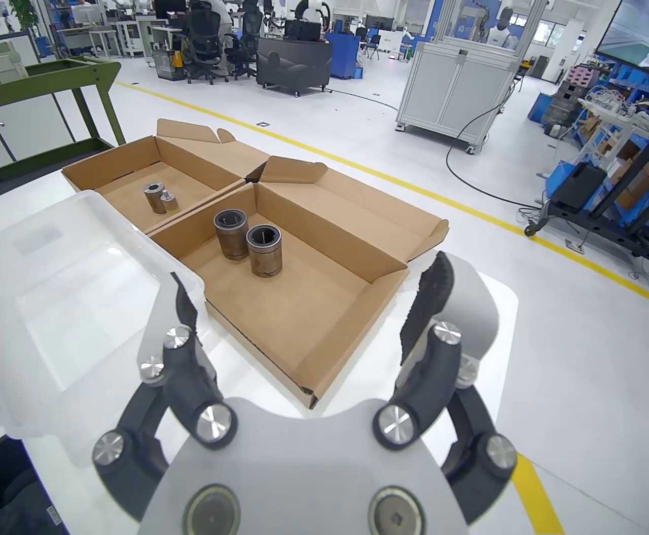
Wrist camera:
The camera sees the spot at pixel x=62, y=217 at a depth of 13.9 inches.
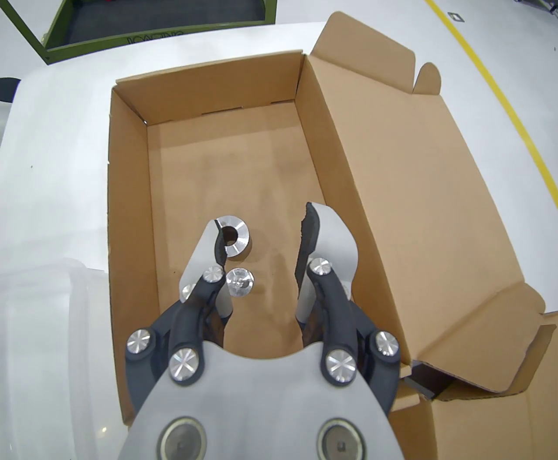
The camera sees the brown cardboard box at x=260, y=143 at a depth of 10.5 inches.
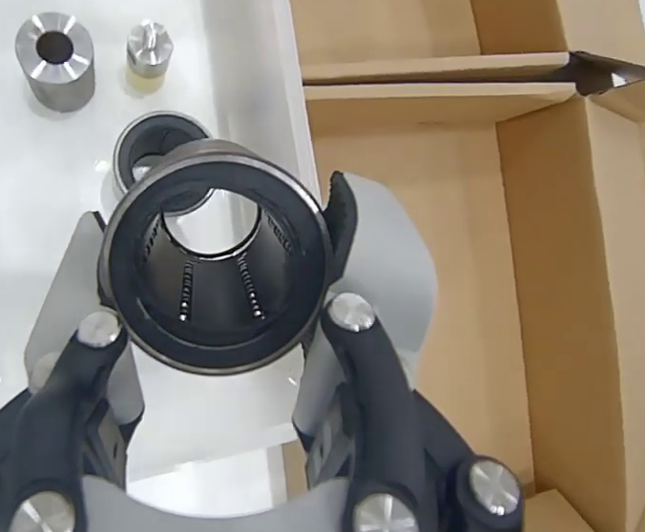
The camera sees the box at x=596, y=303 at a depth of 13.6 inches.
